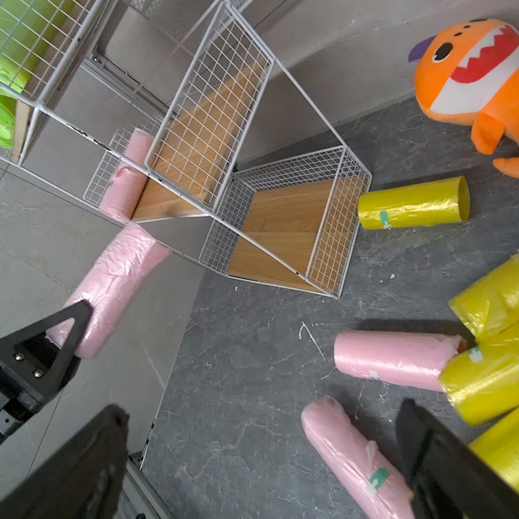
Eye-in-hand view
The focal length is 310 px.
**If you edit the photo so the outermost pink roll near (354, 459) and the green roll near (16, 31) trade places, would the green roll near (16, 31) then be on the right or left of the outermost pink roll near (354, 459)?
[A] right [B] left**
A

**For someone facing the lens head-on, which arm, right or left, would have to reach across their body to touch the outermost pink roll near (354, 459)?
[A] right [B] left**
A

